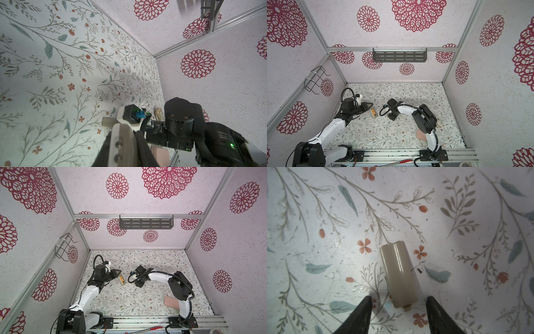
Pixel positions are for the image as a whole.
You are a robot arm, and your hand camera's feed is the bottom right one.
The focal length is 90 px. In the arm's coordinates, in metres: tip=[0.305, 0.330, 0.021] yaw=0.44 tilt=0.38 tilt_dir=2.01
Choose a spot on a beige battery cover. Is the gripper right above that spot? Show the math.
Beige battery cover: at (399, 273)
Going straight down, the gripper lands at: (398, 301)
Error right in the image ≈ 0.000 m
Error up in the image ≈ 0.029 m
Image right, in the arm's axes = (cos(yaw), sin(yaw)) = (cos(0.44), sin(0.44)) = (0.905, 0.426)
Image up, in the arm's axes = (-sin(yaw), cos(yaw)) = (-0.426, 0.905)
Move = error right × image right + error up × image up = 0.000 × (0.905, 0.426) + 0.029 × (-0.426, 0.905) = (-0.012, 0.026) m
Goal = tip + move = (0.305, 0.330) + (-0.012, 0.026) = (0.293, 0.356) m
Length of the move = √((-0.012)² + 0.026²) = 0.029 m
Lined up (within 0.02 m)? 0.029 ≥ 0.02, so no
